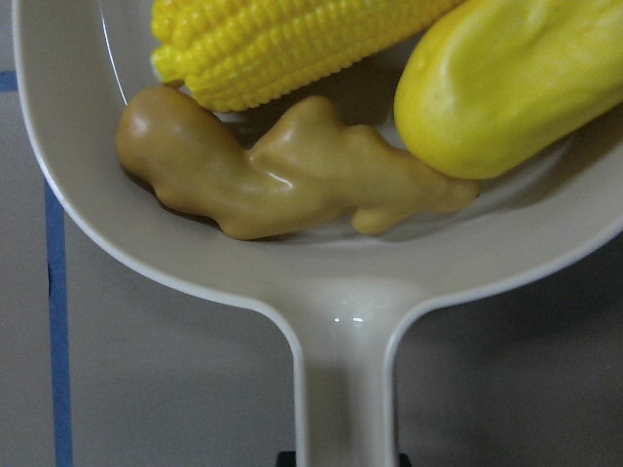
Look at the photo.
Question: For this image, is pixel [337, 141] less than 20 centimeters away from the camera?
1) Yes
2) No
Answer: 1) Yes

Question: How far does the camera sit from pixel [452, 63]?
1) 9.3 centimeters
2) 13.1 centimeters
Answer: 2) 13.1 centimeters

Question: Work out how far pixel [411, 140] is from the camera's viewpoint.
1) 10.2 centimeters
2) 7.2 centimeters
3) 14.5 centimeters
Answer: 3) 14.5 centimeters

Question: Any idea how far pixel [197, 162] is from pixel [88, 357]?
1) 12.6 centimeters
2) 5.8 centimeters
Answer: 1) 12.6 centimeters

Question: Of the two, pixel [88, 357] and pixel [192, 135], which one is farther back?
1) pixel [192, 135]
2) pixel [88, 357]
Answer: 2) pixel [88, 357]

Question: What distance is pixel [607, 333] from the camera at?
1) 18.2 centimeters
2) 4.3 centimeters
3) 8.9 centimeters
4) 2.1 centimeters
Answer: 1) 18.2 centimeters

